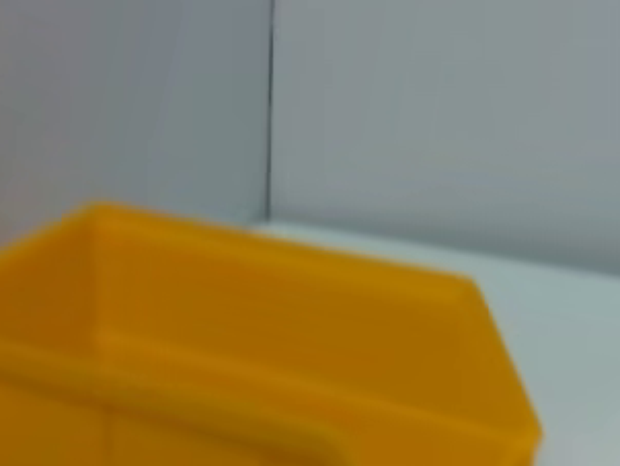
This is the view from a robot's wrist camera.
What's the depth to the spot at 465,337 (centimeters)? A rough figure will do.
51 cm
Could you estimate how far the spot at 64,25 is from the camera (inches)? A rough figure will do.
24 in
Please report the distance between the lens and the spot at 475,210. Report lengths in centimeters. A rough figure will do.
89 cm
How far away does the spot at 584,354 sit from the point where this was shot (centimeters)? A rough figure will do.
73 cm
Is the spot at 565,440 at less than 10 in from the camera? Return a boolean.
false
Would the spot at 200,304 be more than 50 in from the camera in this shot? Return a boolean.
false
